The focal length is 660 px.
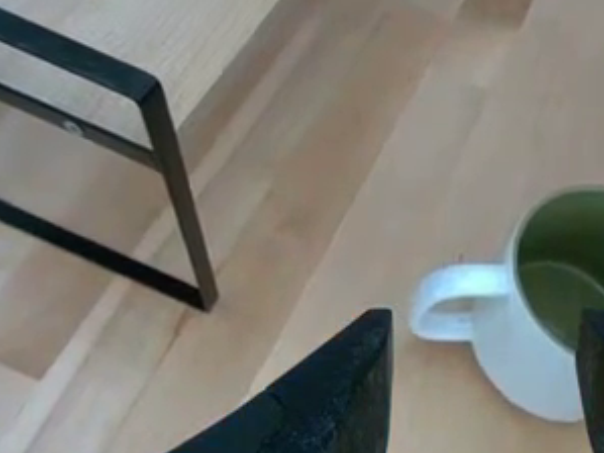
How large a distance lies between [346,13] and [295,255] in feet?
0.66

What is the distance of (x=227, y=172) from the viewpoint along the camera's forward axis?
0.41m

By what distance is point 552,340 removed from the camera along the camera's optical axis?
0.875ft

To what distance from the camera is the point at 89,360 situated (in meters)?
0.36

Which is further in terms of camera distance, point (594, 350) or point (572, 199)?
point (572, 199)

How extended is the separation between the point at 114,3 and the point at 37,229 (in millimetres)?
166

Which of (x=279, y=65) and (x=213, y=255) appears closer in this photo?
(x=213, y=255)

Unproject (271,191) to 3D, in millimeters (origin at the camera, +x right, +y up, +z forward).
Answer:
(-16, 22, 408)

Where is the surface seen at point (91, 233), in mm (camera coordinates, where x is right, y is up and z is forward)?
(-115, -4, 394)

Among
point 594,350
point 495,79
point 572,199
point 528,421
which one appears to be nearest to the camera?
point 594,350

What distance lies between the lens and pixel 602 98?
17.70 inches

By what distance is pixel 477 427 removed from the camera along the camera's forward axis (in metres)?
0.34

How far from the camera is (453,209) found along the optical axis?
0.40 metres

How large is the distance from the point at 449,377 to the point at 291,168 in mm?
160

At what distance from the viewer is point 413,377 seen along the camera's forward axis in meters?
0.35

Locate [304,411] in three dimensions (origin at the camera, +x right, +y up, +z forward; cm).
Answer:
(0.1, -2.0, 7.1)

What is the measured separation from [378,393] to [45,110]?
0.21 meters

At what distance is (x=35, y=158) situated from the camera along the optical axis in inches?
16.46

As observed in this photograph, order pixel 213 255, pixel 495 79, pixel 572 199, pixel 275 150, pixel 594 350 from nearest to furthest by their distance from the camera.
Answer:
1. pixel 594 350
2. pixel 572 199
3. pixel 213 255
4. pixel 275 150
5. pixel 495 79

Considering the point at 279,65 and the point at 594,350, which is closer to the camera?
the point at 594,350

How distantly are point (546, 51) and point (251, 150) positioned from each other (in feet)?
0.77

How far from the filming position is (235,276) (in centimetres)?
38.2

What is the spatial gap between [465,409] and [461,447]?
0.02 m
